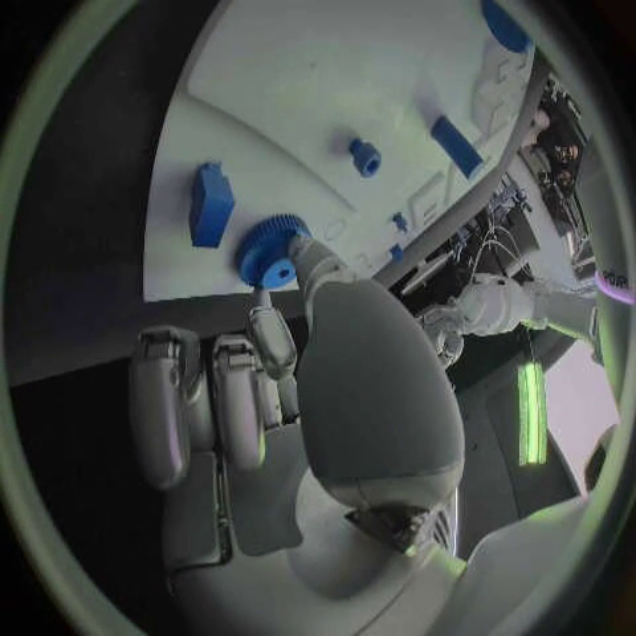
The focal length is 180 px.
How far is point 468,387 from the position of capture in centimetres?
200.1

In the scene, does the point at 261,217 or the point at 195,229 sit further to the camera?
the point at 261,217

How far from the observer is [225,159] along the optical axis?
65 millimetres

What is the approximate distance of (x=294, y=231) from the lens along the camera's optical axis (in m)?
0.116

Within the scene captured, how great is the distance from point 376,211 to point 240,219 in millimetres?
139

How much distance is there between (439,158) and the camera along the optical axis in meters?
0.128

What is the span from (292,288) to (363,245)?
106mm

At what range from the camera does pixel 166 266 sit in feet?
0.299

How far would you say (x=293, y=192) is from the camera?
10.3 centimetres

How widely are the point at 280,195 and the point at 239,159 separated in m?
0.035

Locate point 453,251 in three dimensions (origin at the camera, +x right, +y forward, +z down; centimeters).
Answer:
(119.2, 119.5, -45.6)

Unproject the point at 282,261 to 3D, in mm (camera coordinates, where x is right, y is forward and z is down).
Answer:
(-21, 118, -31)

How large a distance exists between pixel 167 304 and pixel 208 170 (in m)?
0.108

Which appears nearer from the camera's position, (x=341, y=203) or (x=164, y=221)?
(x=164, y=221)

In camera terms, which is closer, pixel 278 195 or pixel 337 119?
pixel 337 119

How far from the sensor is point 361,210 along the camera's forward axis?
0.154 metres

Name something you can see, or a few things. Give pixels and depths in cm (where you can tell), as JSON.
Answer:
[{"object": "white plate", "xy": [306, 80]}, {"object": "small blue block", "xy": [211, 204], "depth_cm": 5.5}]

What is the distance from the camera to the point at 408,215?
0.214m
